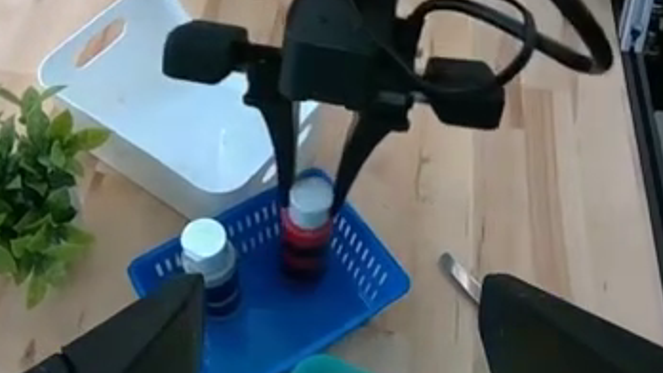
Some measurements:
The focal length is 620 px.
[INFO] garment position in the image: Garment not found.
[INFO] point <149, 71> observed depth: 21.3 in.
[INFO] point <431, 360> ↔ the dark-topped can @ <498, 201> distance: No dark-topped can in view.
